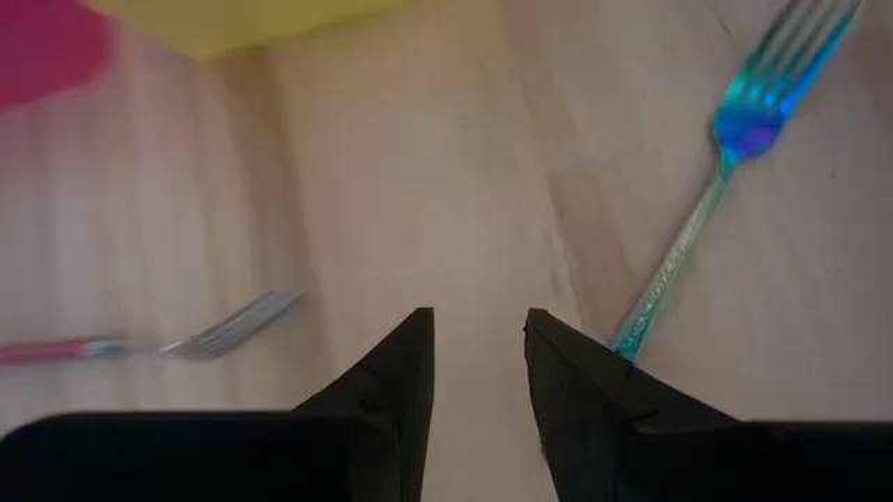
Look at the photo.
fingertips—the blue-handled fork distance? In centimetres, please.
19 centimeters.
